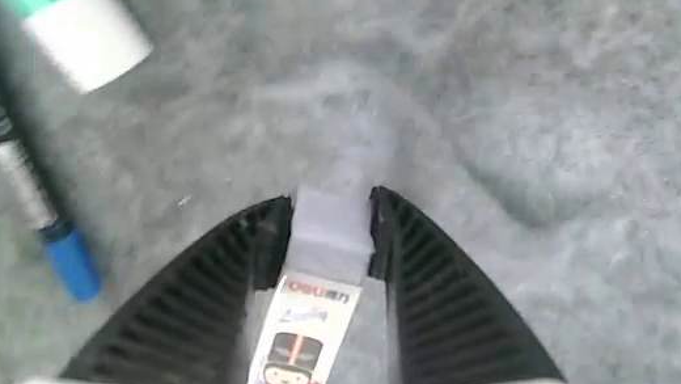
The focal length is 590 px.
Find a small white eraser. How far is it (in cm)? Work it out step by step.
Position in the image: (330, 245)
Edges: (291, 228), (372, 243)
Size in the image = √((372 − 291)² + (243 − 228)²) = 82 px
True size ≈ 1.7 cm
Depth = focal length × true size ÷ size in the image = 590 × 1.7 ÷ 82 = 12.2 cm
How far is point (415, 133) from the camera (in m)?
0.17
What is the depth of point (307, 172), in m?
0.17
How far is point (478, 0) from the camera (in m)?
0.15
